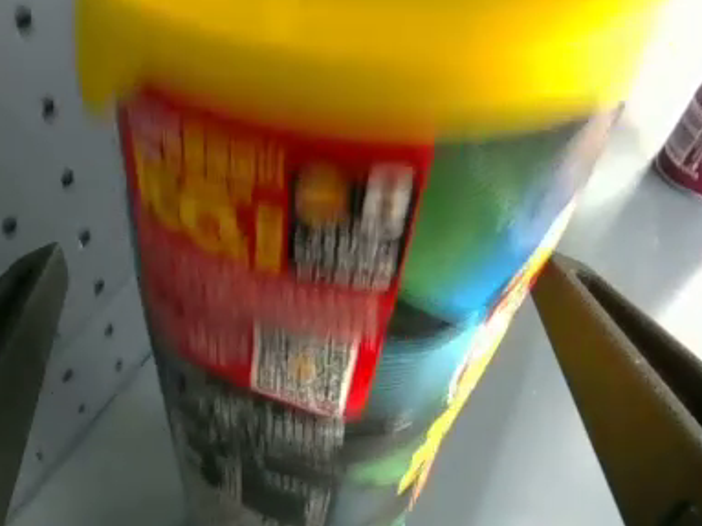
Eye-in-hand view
The spot at pixel (492, 517) is at a depth of 223 millimeters.
The depth of the spot at pixel (657, 167) is 400 millimeters.
The spot at pixel (24, 105) is farther from the camera than the spot at pixel (666, 471) by 63 millimeters.
The real-world distance between the spot at pixel (657, 167) and the spot at pixel (558, 512) is approximately 253 millimeters.
